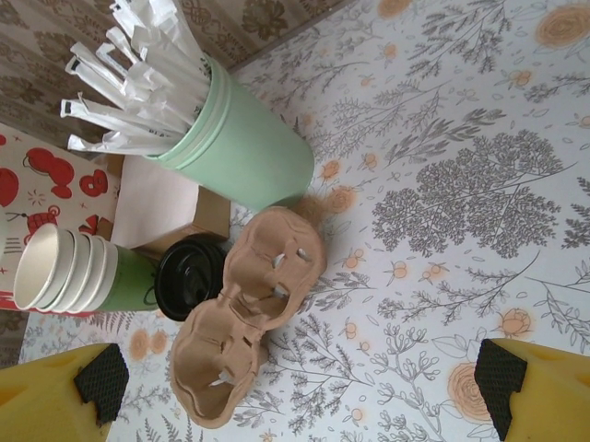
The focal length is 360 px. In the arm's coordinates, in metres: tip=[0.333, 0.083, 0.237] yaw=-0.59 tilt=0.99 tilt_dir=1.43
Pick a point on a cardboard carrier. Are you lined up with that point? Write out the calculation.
Cardboard carrier: at (248, 322)
Going straight down, the gripper lands at: (468, 368)
Offset right in the image ≈ -0.171 m
Offset up in the image ≈ 0.044 m
Image right, in the arm's axes = (cos(yaw), sin(yaw)) = (cos(-0.59), sin(-0.59)) = (0.831, -0.556)
Image up, in the arm's axes = (-sin(yaw), cos(yaw)) = (0.556, 0.831)
Move = offset right × image right + offset up × image up = -0.171 × (0.831, -0.556) + 0.044 × (0.556, 0.831) = (-0.118, 0.132) m
Target = tip + move = (0.333, 0.083) + (-0.118, 0.132) = (0.215, 0.215) m
Distance to move = √((-0.118)² + 0.132²) = 0.177 m
Lined up (within 0.02 m)? 0.177 ≥ 0.02, so no
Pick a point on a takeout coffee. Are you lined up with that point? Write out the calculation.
Takeout coffee: at (189, 279)
Going straight down, the gripper lands at: (468, 368)
Offset right in the image ≈ -0.276 m
Offset up in the image ≈ 0.104 m
Image right, in the arm's axes = (cos(yaw), sin(yaw)) = (cos(-0.59), sin(-0.59)) = (0.831, -0.556)
Image up, in the arm's axes = (-sin(yaw), cos(yaw)) = (0.556, 0.831)
Move = offset right × image right + offset up × image up = -0.276 × (0.831, -0.556) + 0.104 × (0.556, 0.831) = (-0.172, 0.240) m
Target = tip + move = (0.333, 0.083) + (-0.172, 0.240) = (0.161, 0.323) m
Distance to move = √((-0.172)² + 0.240²) = 0.295 m
Lined up (within 0.02 m)? 0.295 ≥ 0.02, so no
